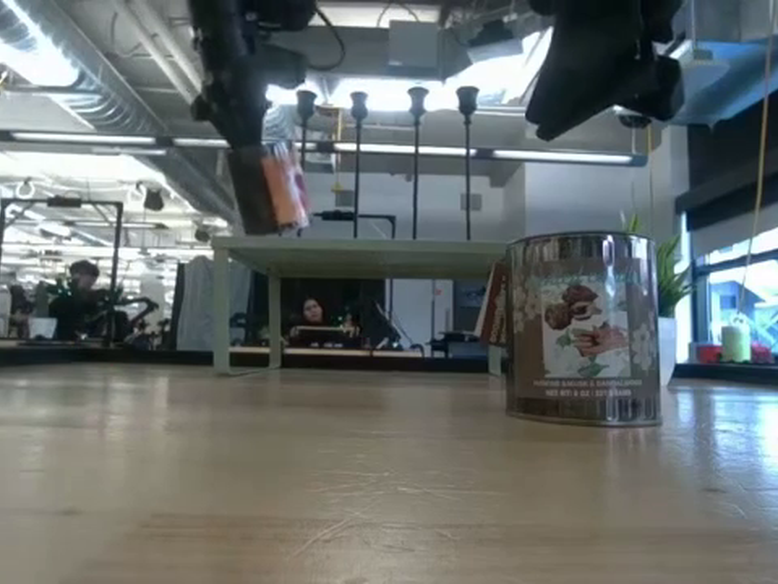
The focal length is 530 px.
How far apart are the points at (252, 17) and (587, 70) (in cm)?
42.5
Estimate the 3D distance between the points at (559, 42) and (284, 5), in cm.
36.9
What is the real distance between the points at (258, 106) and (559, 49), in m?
0.34
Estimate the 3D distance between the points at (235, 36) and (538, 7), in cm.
31.1
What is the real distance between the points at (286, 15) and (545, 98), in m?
0.38
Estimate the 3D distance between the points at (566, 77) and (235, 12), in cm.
37.9
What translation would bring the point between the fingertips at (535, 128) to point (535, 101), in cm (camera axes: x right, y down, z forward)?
-0.4, -1.3, -1.3
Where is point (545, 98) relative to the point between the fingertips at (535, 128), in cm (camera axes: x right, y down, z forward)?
0.1, -1.3, -1.7
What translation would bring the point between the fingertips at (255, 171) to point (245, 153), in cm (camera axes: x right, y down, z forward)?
-0.6, -1.5, -1.8
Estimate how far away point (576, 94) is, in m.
0.34
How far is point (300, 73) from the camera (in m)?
0.58
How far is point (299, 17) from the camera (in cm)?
59.3
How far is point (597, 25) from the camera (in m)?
0.30
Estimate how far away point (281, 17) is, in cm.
58.2
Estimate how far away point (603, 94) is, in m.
0.33
